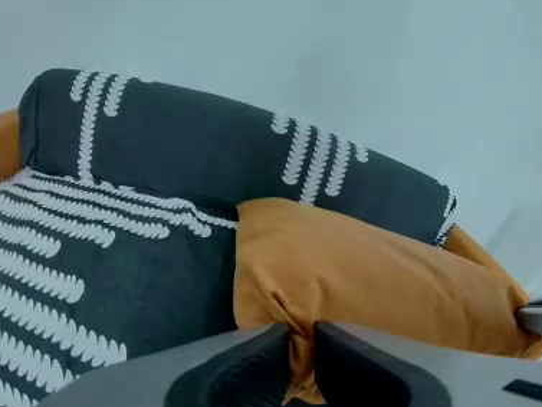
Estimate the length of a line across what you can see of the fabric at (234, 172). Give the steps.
Actual span ~ 30.2 cm
Edge pixels: (226, 212), (249, 105)
Span in the image = sqrt((249 - 226)**2 + (212 - 105)**2) = 109 px
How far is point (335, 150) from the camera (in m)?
0.619
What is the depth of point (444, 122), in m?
0.668
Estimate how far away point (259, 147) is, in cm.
56.6
